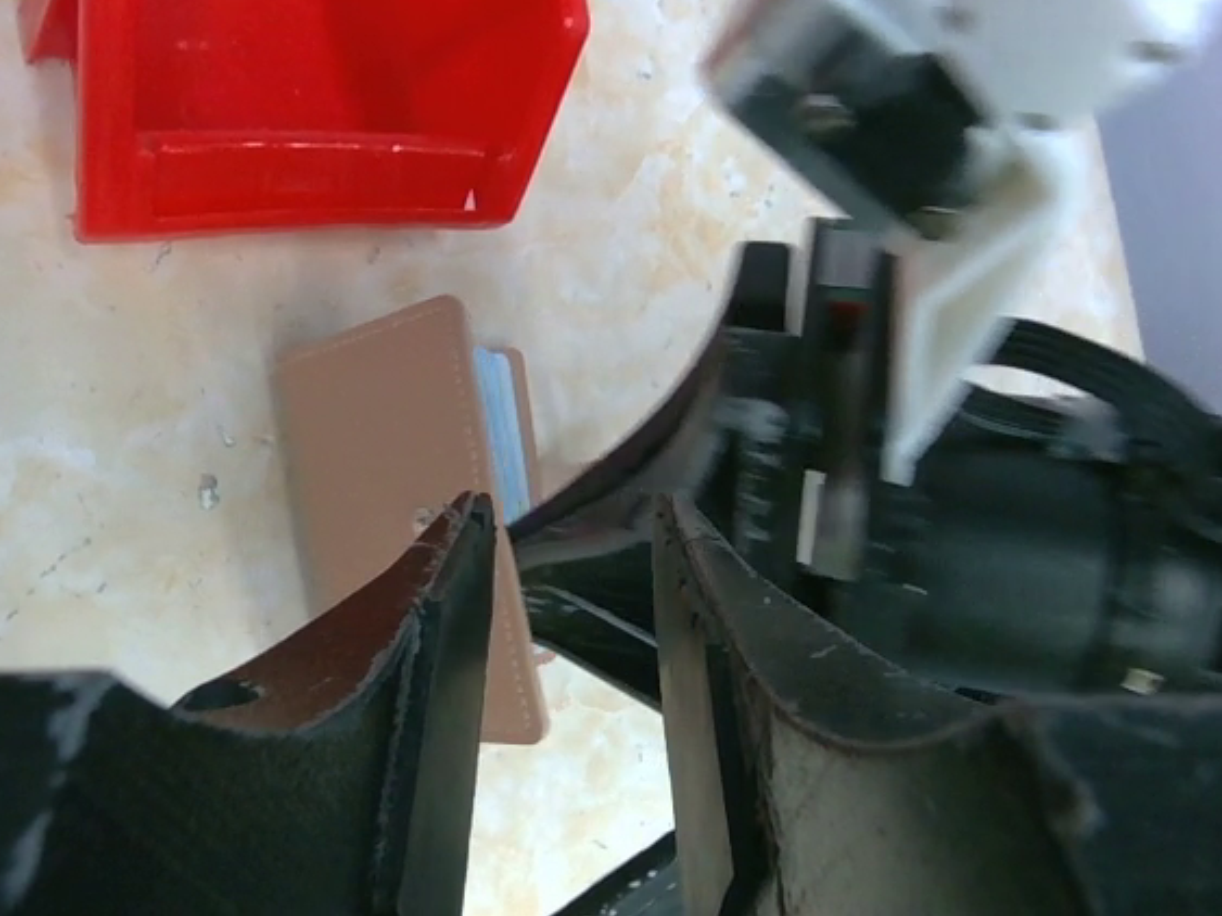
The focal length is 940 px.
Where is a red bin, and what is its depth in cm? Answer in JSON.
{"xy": [307, 181], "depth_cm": 23.5}
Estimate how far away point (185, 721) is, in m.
0.04
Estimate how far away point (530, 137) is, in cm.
26.0
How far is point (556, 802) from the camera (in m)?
0.31
